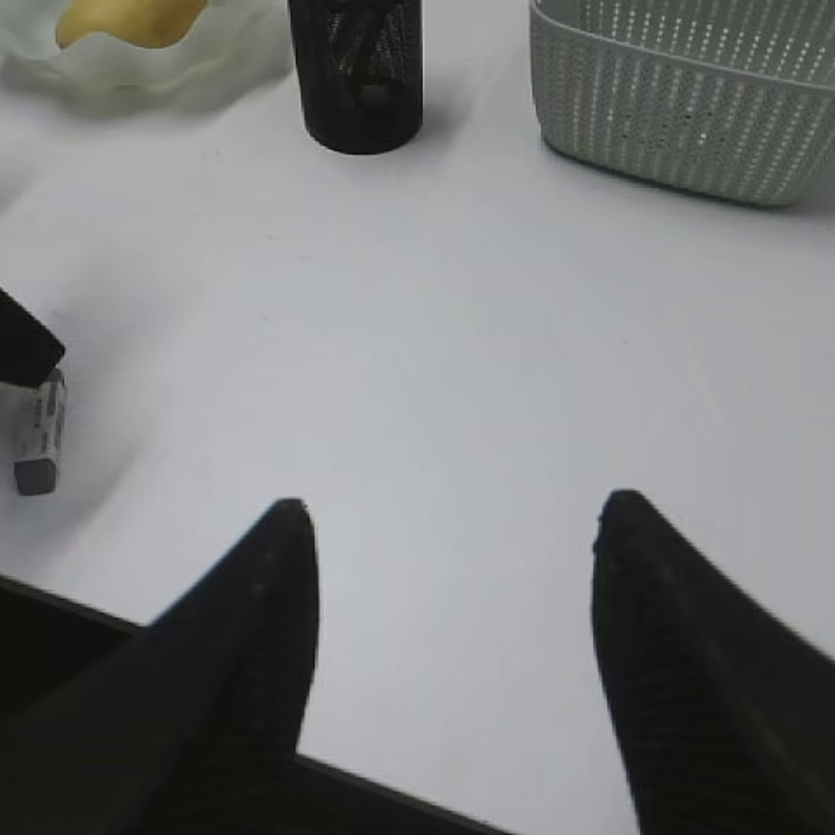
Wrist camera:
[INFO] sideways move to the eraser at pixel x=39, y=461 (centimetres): 17.9 left
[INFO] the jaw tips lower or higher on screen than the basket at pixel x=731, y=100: lower
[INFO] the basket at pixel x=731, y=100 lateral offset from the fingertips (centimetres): 14.9 right
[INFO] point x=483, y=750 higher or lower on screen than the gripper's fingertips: lower
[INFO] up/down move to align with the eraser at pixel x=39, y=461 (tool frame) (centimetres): 11.1 down
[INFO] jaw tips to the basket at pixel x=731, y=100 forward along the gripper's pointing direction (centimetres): 36.8
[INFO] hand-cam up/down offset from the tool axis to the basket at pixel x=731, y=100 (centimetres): 2.3 up
